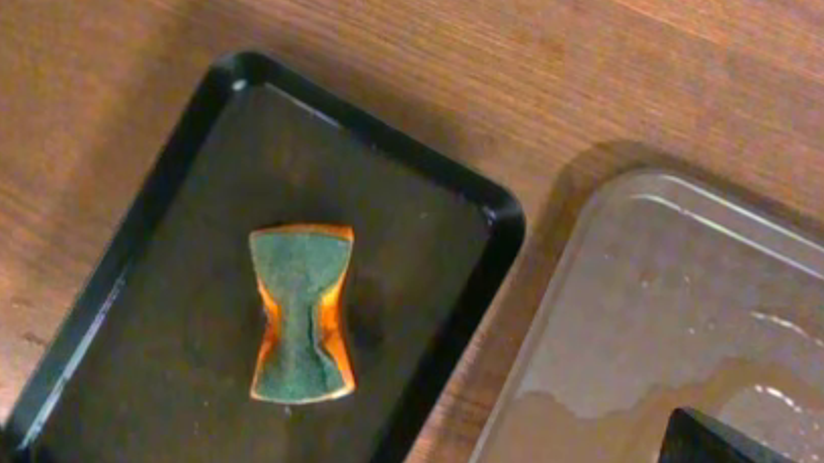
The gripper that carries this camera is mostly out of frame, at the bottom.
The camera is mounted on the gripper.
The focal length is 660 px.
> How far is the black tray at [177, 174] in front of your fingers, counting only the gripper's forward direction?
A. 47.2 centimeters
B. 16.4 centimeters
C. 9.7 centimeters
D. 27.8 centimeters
D
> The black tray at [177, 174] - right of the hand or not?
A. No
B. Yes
A
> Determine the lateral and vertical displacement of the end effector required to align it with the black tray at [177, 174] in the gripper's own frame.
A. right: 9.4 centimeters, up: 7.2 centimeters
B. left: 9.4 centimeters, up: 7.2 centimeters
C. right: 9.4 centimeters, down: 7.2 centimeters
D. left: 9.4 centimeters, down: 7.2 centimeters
D
